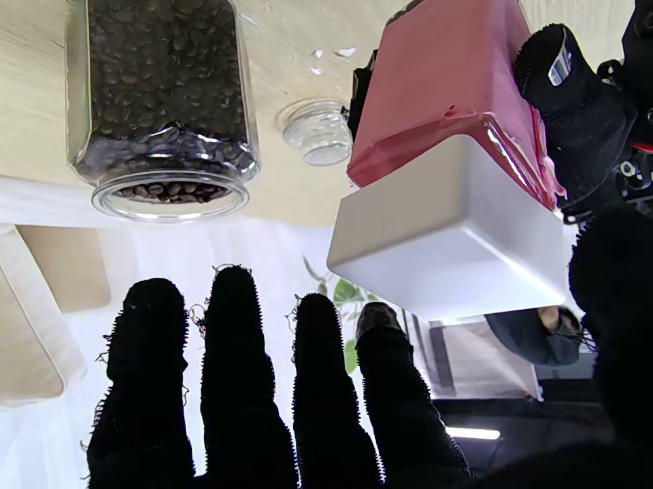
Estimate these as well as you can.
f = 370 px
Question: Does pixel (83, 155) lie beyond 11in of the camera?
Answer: No.

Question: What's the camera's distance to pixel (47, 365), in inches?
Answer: I'd say 17.0in.

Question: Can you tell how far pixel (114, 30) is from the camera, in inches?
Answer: Looks like 8.4in.

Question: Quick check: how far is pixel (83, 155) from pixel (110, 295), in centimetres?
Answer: Close to 36.8cm.

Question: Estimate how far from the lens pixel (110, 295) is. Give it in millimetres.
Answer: I'd say 520mm.

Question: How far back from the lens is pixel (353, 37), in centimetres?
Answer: Depth: 31.7cm.

